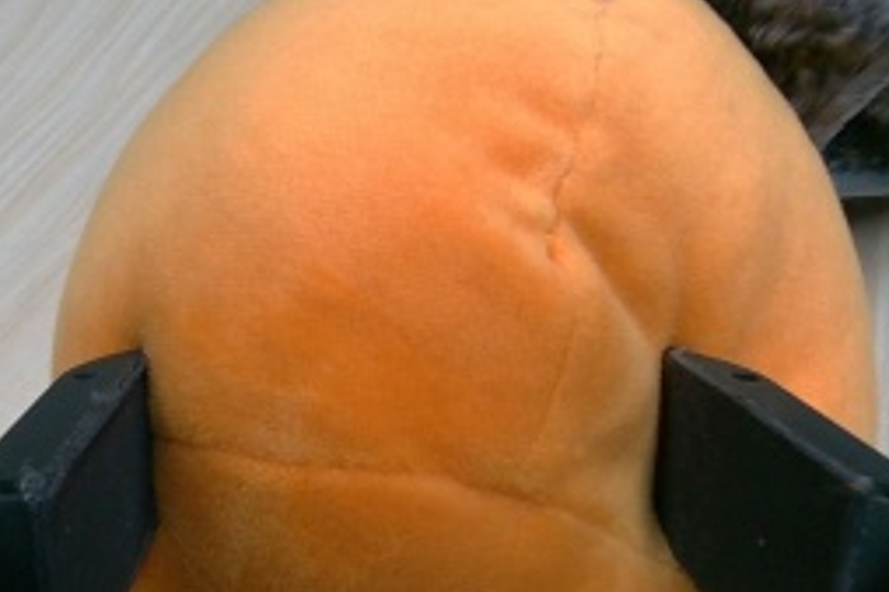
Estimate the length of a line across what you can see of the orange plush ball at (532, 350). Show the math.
True size ≈ 10.6 cm
Endpoints: (54, 350), (869, 350)
Apparent size = 869 − 54 = 815 px
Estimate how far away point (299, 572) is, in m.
0.084
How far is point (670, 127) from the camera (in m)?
0.084
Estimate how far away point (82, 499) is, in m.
0.069
